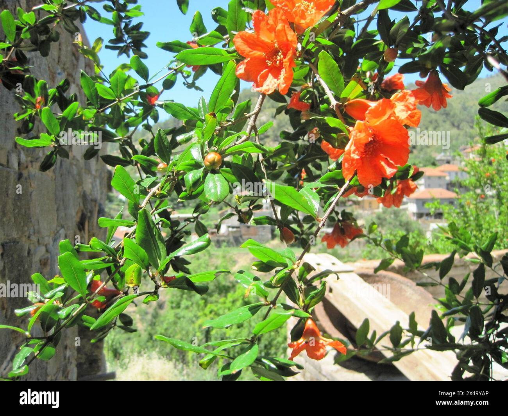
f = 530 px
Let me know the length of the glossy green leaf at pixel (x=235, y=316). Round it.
Approximately 6 cm.
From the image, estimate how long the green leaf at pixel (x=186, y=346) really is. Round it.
Around 6 cm long.
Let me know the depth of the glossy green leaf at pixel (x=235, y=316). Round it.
46 cm from the camera.
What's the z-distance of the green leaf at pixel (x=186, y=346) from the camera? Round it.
43 cm, roughly.
